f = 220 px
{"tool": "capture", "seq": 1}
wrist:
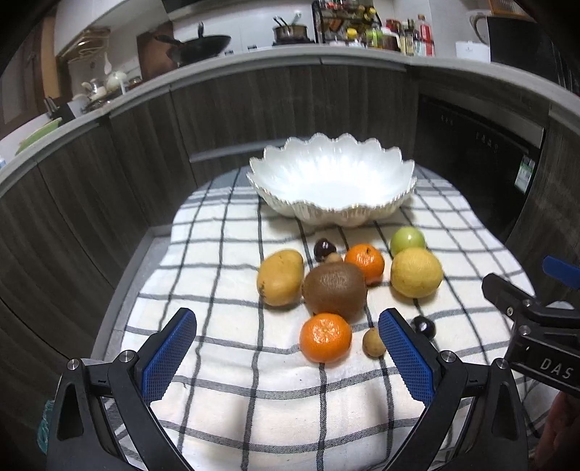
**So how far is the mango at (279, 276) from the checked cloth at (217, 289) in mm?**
87

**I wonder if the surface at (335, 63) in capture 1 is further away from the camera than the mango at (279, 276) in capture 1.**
yes

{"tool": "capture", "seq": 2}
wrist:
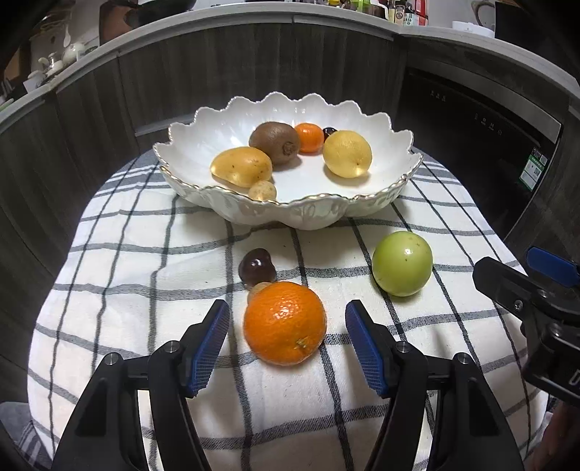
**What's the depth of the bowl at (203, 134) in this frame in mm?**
256

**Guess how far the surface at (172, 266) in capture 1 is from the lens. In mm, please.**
295

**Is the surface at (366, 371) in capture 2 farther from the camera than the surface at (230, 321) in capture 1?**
no

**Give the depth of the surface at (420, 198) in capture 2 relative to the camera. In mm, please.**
243

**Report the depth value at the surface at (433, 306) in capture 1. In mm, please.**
209

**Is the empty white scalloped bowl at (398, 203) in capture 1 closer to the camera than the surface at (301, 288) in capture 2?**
no

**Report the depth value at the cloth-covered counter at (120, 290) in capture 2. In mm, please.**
149

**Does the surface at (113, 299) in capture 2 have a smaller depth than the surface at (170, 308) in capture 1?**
yes

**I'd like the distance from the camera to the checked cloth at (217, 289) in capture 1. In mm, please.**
258

